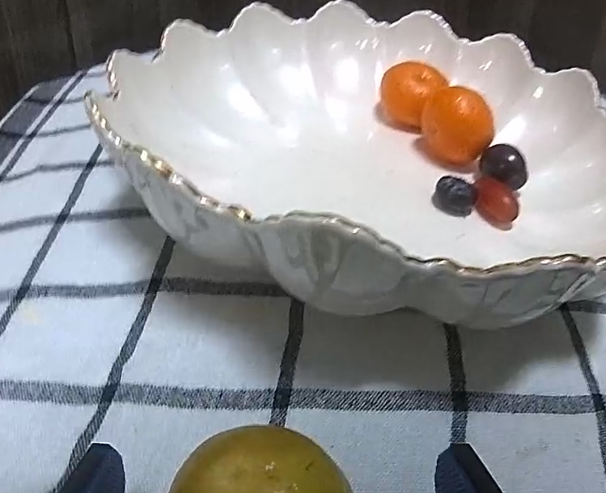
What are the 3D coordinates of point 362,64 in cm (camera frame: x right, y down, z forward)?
(4.2, -12.8, 33.2)

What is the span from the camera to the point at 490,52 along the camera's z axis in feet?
1.03

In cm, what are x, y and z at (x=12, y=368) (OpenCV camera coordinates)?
(-11.1, 4.4, 16.3)

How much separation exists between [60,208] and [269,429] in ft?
0.61

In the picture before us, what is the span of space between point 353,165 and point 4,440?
0.708 feet

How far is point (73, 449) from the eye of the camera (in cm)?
14.0

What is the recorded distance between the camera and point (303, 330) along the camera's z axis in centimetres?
18.8

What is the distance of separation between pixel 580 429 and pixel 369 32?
28.7cm

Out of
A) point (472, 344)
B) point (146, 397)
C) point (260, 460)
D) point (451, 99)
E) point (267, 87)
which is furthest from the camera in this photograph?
point (267, 87)

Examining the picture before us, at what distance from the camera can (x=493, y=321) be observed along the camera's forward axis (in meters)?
0.15

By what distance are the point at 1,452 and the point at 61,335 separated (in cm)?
5.4

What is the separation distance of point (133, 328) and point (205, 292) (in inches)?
1.31

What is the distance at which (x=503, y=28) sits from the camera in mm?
557

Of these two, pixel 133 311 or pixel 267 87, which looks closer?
pixel 133 311

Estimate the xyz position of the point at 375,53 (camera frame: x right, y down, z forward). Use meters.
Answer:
(0.051, -0.138, 0.333)

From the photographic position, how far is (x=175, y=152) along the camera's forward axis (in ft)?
0.81

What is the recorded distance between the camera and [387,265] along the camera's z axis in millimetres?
125

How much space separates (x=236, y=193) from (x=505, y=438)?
16.4 centimetres

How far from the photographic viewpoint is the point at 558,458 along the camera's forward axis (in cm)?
14.5

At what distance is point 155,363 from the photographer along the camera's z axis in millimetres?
171

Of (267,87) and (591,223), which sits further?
(267,87)

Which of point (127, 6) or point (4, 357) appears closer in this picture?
point (4, 357)

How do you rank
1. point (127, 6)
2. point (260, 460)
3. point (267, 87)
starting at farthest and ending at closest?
point (127, 6) → point (267, 87) → point (260, 460)
